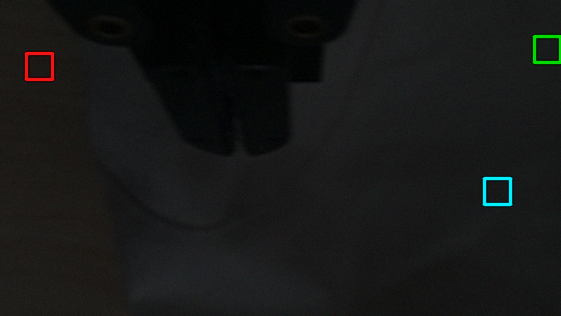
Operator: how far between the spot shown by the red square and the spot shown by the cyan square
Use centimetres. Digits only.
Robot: 14.3
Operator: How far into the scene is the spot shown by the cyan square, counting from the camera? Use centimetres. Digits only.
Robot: 16.5
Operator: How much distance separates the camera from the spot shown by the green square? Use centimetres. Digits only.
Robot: 15.4
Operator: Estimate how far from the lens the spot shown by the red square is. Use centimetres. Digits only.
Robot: 15.1
